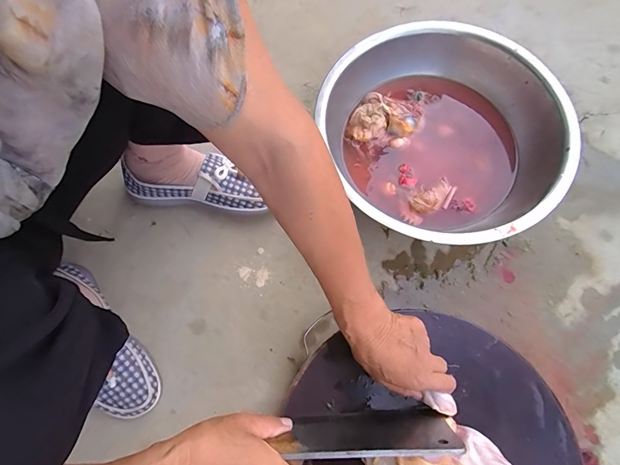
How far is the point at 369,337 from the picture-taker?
0.38 metres

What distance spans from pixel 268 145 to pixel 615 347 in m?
0.57

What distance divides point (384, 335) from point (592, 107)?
59.9cm

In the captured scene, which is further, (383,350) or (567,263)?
(567,263)

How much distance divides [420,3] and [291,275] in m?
0.60

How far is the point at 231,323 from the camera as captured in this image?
0.51m

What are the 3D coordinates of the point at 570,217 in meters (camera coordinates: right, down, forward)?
(0.419, -0.024, 0.559)

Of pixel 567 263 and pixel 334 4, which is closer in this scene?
pixel 567 263

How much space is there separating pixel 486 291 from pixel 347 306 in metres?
0.28

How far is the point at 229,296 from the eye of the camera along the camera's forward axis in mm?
525

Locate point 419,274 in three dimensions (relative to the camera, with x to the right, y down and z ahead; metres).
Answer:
(0.167, 0.064, 0.528)

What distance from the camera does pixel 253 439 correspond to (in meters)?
0.32

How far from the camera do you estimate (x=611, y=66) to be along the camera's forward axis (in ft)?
2.14

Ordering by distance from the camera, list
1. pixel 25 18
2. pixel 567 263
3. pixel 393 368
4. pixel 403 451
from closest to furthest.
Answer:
pixel 25 18 < pixel 403 451 < pixel 393 368 < pixel 567 263

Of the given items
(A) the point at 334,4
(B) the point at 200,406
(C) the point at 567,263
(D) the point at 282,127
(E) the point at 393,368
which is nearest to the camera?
(D) the point at 282,127

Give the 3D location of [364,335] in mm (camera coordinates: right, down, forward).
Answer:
(58, 111, 376)

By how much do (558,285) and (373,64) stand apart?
45.1 centimetres

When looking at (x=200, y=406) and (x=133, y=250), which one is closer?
(x=200, y=406)

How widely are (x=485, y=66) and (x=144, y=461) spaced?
678mm

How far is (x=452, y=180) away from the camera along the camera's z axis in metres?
0.55

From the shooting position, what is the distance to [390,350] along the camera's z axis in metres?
0.38

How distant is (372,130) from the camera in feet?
1.83

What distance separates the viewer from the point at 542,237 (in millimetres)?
542
